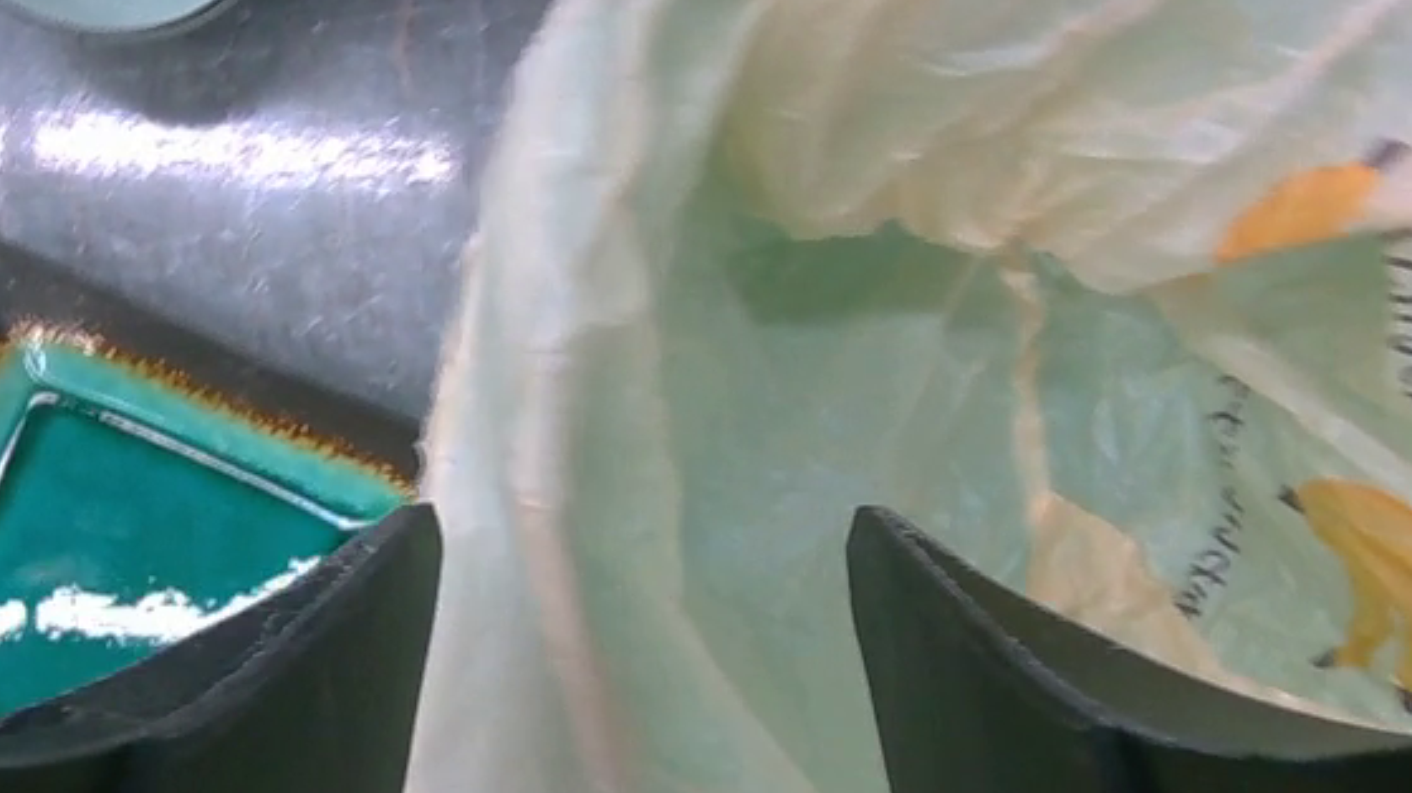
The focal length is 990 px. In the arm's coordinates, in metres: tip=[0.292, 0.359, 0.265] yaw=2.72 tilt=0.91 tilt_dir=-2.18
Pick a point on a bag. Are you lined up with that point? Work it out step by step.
Bag: pixel (978, 167)
Where the gripper would land if lowered straight down: (500, 466)
Gap right in the image ≈ 0.086 m
Gap up in the image ≈ 0.072 m
Image right, in the arm's axes = (cos(yaw), sin(yaw)) = (cos(2.72), sin(2.72)) = (-0.912, 0.409)
Image up, in the arm's axes = (-sin(yaw), cos(yaw)) = (-0.409, -0.912)
Move = gap right × image right + gap up × image up = 0.086 × (-0.912, 0.409) + 0.072 × (-0.409, -0.912) = (-0.108, -0.030) m
Target = tip + move = (0.292, 0.359) + (-0.108, -0.030) = (0.184, 0.329) m
Distance to move = √((-0.108)² + (-0.030)²) = 0.112 m
Lined up (within 0.02 m)? 0.112 ≥ 0.02, so no
